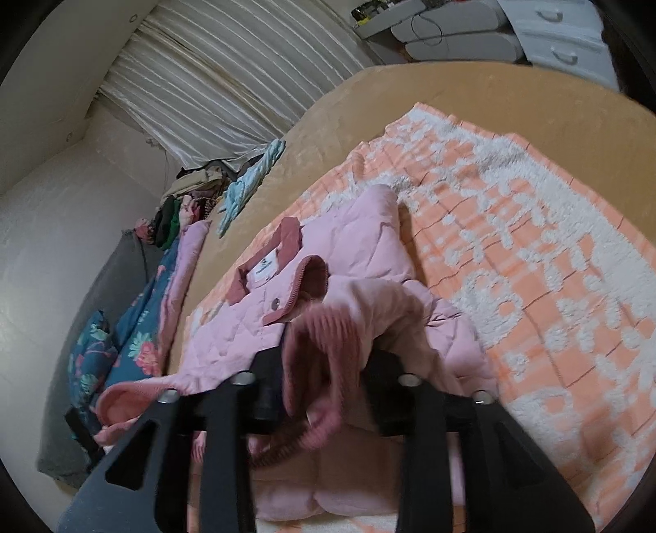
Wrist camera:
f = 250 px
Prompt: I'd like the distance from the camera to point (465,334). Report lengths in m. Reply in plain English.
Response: The distance from the camera to point (465,334) is 0.171 m.

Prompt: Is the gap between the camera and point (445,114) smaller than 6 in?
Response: No

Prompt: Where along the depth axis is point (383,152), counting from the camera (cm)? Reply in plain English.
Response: The z-distance from the camera to point (383,152) is 43.4 cm.

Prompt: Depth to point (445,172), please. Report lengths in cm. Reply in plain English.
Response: The z-distance from the camera to point (445,172) is 29.3 cm.

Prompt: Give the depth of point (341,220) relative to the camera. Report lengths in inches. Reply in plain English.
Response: Point (341,220) has a depth from the camera of 12.6 in.

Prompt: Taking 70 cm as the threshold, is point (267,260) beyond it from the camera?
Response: No

